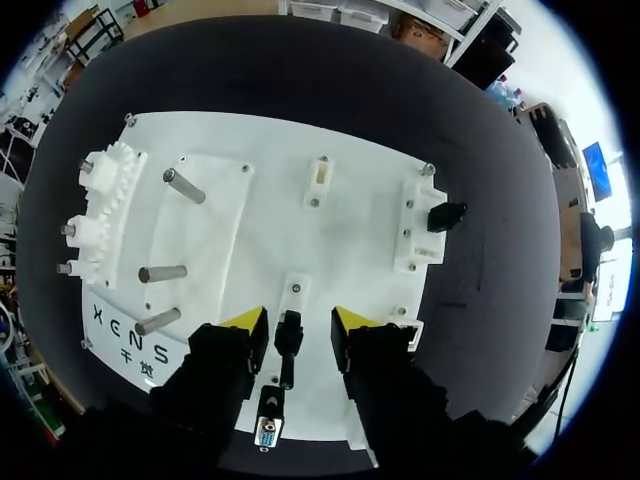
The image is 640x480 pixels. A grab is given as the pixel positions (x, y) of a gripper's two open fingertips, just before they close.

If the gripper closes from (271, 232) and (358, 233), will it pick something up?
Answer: No

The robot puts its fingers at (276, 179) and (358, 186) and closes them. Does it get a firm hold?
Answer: Yes

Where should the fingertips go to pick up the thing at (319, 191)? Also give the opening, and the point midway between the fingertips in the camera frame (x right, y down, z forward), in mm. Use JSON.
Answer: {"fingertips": [[291, 178], [344, 184]], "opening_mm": 36, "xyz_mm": [7, -34, 137]}

